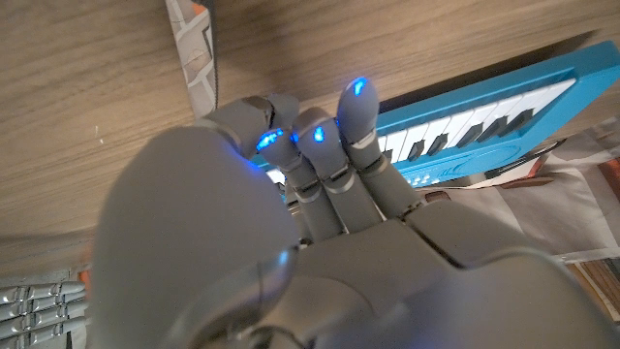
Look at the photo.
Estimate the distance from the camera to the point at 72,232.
13.9 in.
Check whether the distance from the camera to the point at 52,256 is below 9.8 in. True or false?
False.
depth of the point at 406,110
6.7 in.
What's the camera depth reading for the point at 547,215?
19.3 in.
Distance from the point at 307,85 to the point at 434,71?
3.8 in.
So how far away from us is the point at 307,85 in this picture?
5.9 in.
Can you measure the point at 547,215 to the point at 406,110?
23.0 in.
